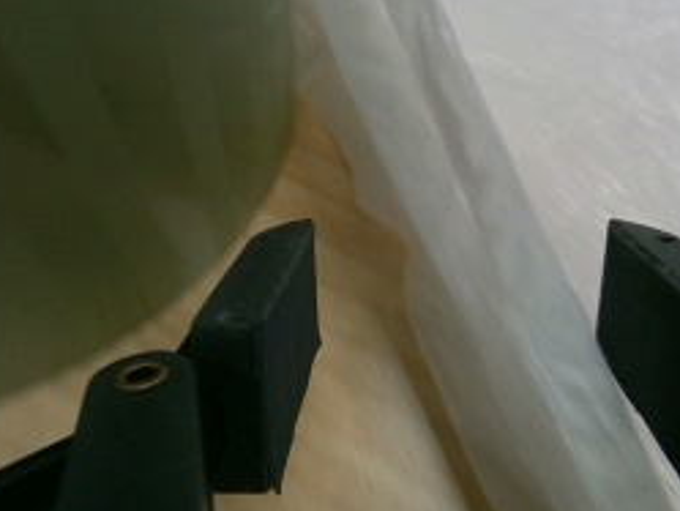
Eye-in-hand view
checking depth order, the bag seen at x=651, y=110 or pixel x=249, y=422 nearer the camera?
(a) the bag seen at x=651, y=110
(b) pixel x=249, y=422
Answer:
(b)
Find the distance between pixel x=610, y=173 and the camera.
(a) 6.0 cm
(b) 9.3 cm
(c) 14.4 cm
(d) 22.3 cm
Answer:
(c)
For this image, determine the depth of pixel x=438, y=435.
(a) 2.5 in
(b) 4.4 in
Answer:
(b)
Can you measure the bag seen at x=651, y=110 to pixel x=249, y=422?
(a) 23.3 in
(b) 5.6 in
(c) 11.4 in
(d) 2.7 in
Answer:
(b)
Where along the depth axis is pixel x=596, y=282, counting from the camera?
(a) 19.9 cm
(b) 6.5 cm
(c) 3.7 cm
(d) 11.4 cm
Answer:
(d)
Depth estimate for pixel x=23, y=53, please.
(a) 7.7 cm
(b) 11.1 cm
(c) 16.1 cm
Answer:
(a)
